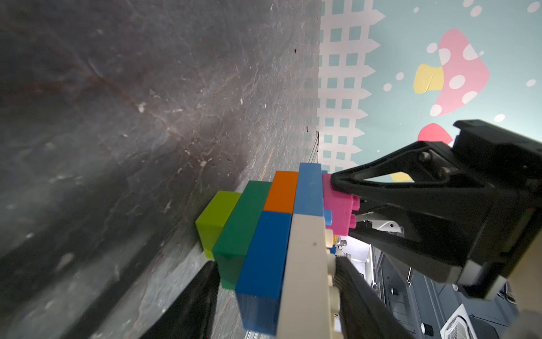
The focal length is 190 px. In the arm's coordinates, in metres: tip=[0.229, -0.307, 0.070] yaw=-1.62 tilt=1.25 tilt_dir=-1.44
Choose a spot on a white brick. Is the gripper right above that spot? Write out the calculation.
White brick: pixel (305, 263)
Where the gripper would land: (239, 262)
Error right in the image ≈ 0.000 m
Error up in the image ≈ 0.010 m
Image right, in the arm's axes = (cos(yaw), sin(yaw)) = (cos(-1.62), sin(-1.62)) = (-0.049, -0.999)
Image up, in the arm's axes = (-sin(yaw), cos(yaw)) = (0.999, -0.049)
Move = error right × image right + error up × image up = 0.000 × (-0.049, -0.999) + 0.010 × (0.999, -0.049) = (0.010, 0.000) m
Target = tip + move = (0.229, -0.307) + (0.010, 0.000) = (0.239, -0.307) m
Distance to move = √(0.010² + 0.000²) = 0.010 m
Lined up (within 0.02 m)? 0.010 < 0.02, so yes
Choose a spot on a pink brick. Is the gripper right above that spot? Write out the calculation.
Pink brick: pixel (338, 208)
Where the gripper would land: (239, 262)
Error right in the image ≈ 0.064 m
Error up in the image ≈ 0.005 m
Image right, in the arm's axes = (cos(yaw), sin(yaw)) = (cos(-1.62), sin(-1.62)) = (-0.049, -0.999)
Image up, in the arm's axes = (-sin(yaw), cos(yaw)) = (0.999, -0.049)
Move = error right × image right + error up × image up = 0.064 × (-0.049, -0.999) + 0.005 × (0.999, -0.049) = (0.002, -0.064) m
Target = tip + move = (0.229, -0.307) + (0.002, -0.064) = (0.231, -0.371) m
Distance to move = √(0.002² + (-0.064)²) = 0.064 m
Lined up (within 0.02 m)? 0.064 ≥ 0.02, so no
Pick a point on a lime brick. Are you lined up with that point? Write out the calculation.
Lime brick: pixel (215, 217)
Where the gripper would land: (239, 262)
Error right in the image ≈ 0.016 m, ignoring height (the point only appears left of the landing spot because of the viewpoint)
Error up in the image ≈ 0.011 m
Image right, in the arm's axes = (cos(yaw), sin(yaw)) = (cos(-1.62), sin(-1.62)) = (-0.049, -0.999)
Image up, in the arm's axes = (-sin(yaw), cos(yaw)) = (0.999, -0.049)
Move = error right × image right + error up × image up = 0.016 × (-0.049, -0.999) + 0.011 × (0.999, -0.049) = (0.010, -0.017) m
Target = tip + move = (0.229, -0.307) + (0.010, -0.017) = (0.239, -0.324) m
Distance to move = √(0.010² + (-0.017)²) = 0.01972 m
Lined up (within 0.02 m)? 0.01972 < 0.02, so yes
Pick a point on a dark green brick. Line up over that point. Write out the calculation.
Dark green brick: pixel (240, 223)
Where the gripper would land: (239, 262)
Error right in the image ≈ 0.016 m
Error up in the image ≈ 0.011 m
Image right, in the arm's axes = (cos(yaw), sin(yaw)) = (cos(-1.62), sin(-1.62)) = (-0.049, -0.999)
Image up, in the arm's axes = (-sin(yaw), cos(yaw)) = (0.999, -0.049)
Move = error right × image right + error up × image up = 0.016 × (-0.049, -0.999) + 0.011 × (0.999, -0.049) = (0.010, -0.017) m
Target = tip + move = (0.229, -0.307) + (0.010, -0.017) = (0.239, -0.324) m
Distance to move = √(0.010² + (-0.017)²) = 0.01972 m
Lined up before moving (within 0.02 m)? 0.01972 < 0.02, so yes
